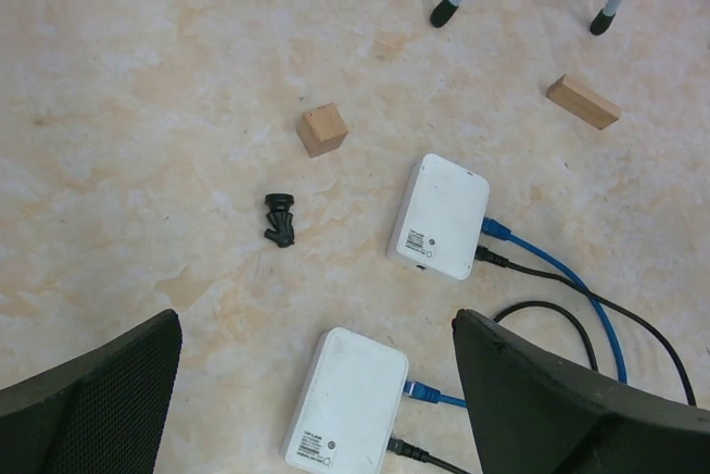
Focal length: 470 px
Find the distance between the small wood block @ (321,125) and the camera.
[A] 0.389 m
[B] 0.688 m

[A] 0.389 m

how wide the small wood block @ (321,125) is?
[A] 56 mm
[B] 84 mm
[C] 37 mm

[C] 37 mm

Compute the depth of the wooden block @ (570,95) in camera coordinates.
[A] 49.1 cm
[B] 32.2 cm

[A] 49.1 cm

